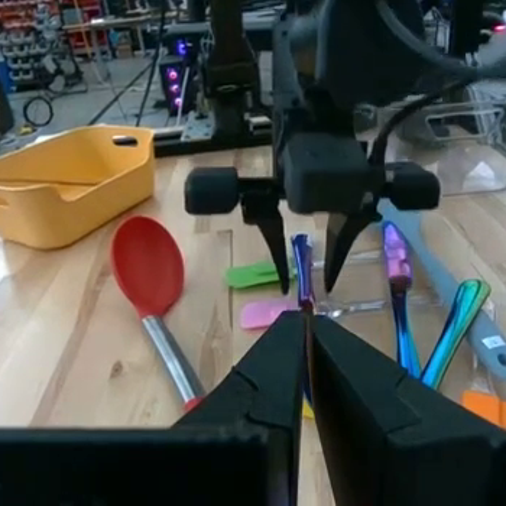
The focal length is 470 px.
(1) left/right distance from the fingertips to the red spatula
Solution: 10.3 centimeters left
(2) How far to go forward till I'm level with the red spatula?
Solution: ~25.5 centimeters
